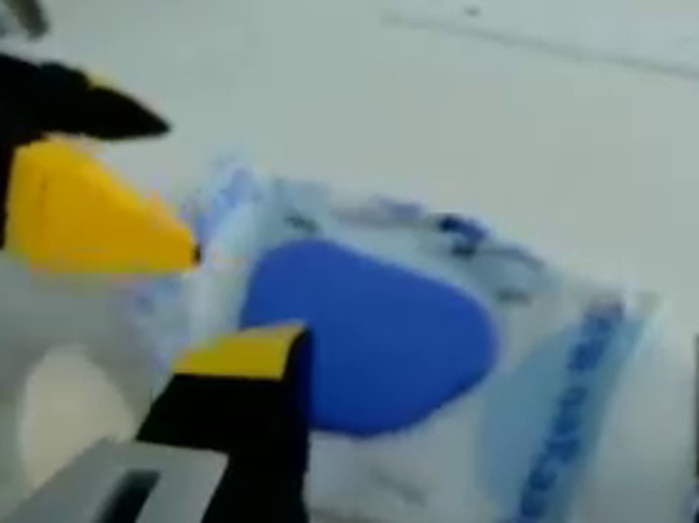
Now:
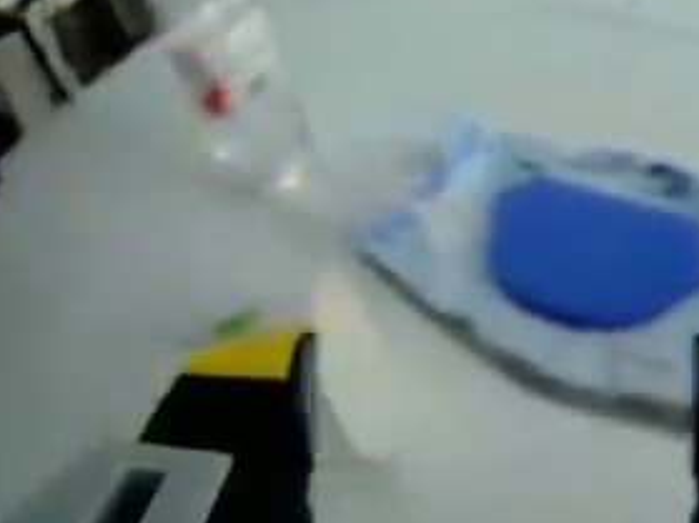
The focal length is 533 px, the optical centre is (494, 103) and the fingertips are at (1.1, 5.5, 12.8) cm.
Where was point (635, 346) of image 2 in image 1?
[386, 461]
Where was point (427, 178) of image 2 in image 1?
[193, 239]
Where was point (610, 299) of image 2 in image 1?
[366, 397]
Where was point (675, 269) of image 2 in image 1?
[447, 360]
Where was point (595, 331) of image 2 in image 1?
[343, 440]
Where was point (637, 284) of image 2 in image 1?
[400, 378]
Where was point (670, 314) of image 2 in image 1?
[433, 420]
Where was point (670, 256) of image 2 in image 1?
[443, 343]
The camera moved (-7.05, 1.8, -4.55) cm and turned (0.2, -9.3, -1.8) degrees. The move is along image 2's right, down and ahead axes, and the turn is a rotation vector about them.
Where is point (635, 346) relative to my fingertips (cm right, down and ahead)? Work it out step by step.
Match in image 1: (386, 461)
Lens distortion: too large to triangulate
Depth ≈ 18.8 cm
Right of the camera ≈ 5.5 cm
Down from the camera ≈ 9.5 cm
From the fingertips = (right, down, depth) − fingertips = (5.5, 9.5, 18.8) − (1.1, 5.5, 12.8) = (4.4, 4.0, 6.0) cm
Between the fingers? no
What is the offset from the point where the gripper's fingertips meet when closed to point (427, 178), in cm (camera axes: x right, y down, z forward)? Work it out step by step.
Match in image 1: (193, 239)
Lens distortion: too large to triangulate
Depth ≈ 28.6 cm
Right of the camera = (x − centre x) × depth / focal length = (427 − 494) × 28.6 / 533 = -3.6 cm
Down from the camera = (y − centre y) × depth / focal length = (178 − 103) × 28.6 / 533 = 4.0 cm
From the fingertips = (right, down, depth) − fingertips = (-3.6, 4.0, 28.6) − (1.1, 5.5, 12.8) = (-4.7, -1.5, 15.8) cm
Between the fingers? no
